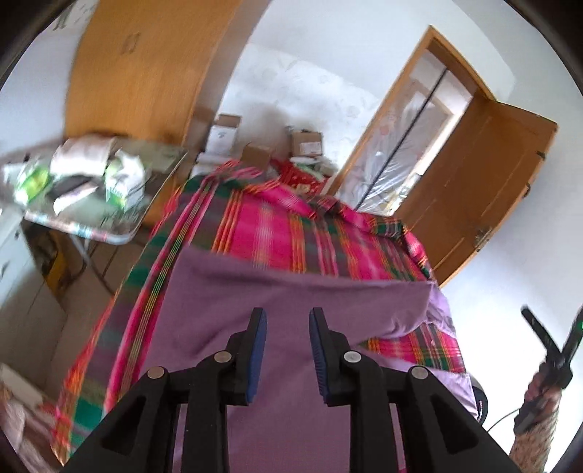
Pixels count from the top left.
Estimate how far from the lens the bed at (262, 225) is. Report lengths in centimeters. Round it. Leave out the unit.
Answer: 45
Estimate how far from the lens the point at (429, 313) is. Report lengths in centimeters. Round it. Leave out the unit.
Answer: 49
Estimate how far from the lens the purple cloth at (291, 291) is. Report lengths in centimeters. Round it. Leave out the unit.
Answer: 34
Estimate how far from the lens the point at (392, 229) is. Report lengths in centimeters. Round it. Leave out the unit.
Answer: 64
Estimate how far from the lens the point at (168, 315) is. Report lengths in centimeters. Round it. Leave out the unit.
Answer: 24
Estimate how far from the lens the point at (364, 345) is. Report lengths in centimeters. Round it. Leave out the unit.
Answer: 34
